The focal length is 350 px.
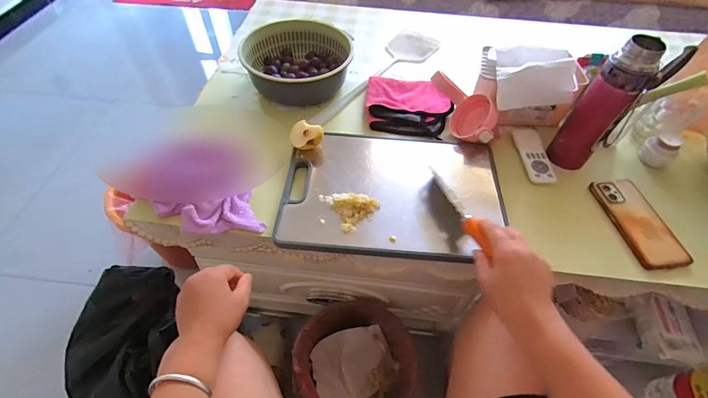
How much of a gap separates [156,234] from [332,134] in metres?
0.346

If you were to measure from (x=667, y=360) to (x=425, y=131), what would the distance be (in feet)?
2.295

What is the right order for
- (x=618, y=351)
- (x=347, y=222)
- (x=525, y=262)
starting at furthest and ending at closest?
1. (x=618, y=351)
2. (x=347, y=222)
3. (x=525, y=262)

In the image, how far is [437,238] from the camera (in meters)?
0.554

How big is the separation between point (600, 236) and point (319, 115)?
0.528m

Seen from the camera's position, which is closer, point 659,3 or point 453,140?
point 453,140

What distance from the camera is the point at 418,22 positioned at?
0.984m

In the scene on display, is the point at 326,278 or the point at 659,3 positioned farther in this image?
the point at 659,3

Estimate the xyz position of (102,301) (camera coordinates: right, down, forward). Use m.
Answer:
(-0.536, 0.219, 0.730)

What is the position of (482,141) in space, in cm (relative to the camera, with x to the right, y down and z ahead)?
(22.7, -10.0, 62.2)

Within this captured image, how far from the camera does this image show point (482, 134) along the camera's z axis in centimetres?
61.4

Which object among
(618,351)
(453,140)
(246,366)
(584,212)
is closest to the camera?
(246,366)

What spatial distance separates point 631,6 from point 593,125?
109.3 centimetres

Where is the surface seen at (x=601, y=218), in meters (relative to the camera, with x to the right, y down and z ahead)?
(0.395, 0.032, 0.562)

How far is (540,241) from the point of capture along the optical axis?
1.844 feet

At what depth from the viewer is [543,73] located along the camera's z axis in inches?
23.54

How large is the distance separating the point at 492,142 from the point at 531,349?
376 mm

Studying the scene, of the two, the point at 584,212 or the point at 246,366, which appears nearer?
the point at 246,366

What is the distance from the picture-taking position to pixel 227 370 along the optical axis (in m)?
0.413

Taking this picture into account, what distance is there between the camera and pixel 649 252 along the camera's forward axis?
20.32 inches

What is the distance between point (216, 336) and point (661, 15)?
5.674 feet

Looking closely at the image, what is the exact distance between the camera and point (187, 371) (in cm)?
35.4

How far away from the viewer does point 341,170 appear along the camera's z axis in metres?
0.605
